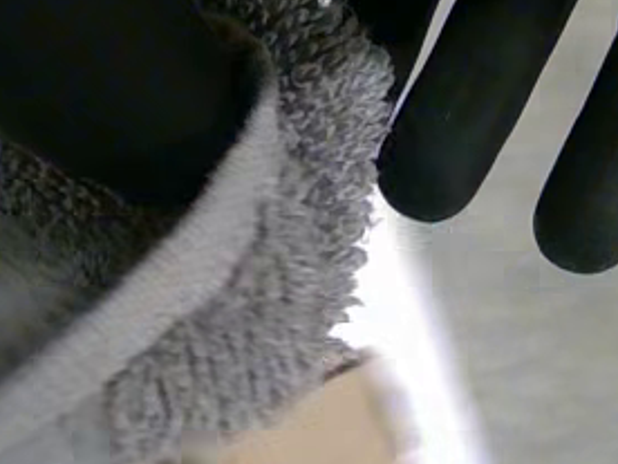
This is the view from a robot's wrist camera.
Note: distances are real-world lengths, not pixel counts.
Straight-line distance, the spot at (610, 182) to the spot at (272, 326): 5.3 centimetres.
Looking at the spot at (610, 182) and the spot at (527, 149), the camera sits closer to the spot at (610, 182).
The camera sees the spot at (310, 218) at a depth of 10.1 centimetres.
The front-to-back separation from the spot at (272, 326) back to the spot at (457, 297) is 56.9 centimetres.
The z-distance from the camera to the spot at (404, 359) is 61.2 centimetres.
